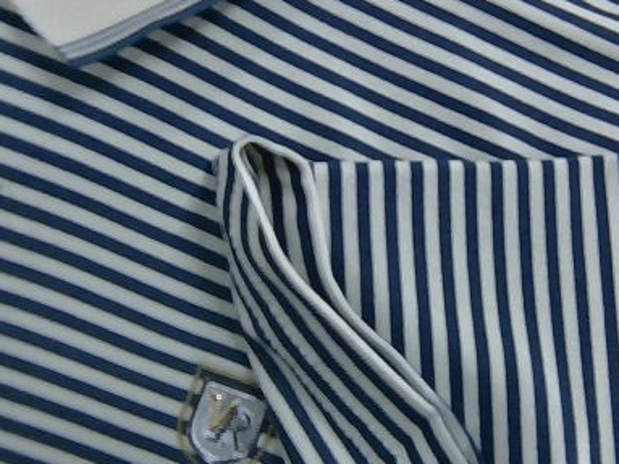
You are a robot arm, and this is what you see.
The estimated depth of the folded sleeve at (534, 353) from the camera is seventeen centimetres.
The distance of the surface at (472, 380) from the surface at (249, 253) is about six centimetres.
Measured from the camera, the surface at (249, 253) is sixteen centimetres away.
